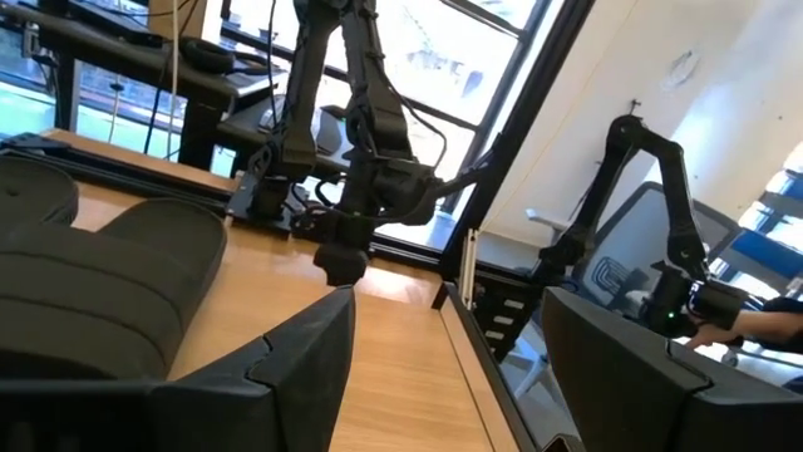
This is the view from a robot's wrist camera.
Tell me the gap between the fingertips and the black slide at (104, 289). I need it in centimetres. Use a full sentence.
The gap between the jaw tips and the black slide at (104, 289) is about 17.6 centimeters.
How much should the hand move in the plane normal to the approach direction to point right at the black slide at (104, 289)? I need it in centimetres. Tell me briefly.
Move the gripper 15.5 centimeters left and 3.7 centimeters down.
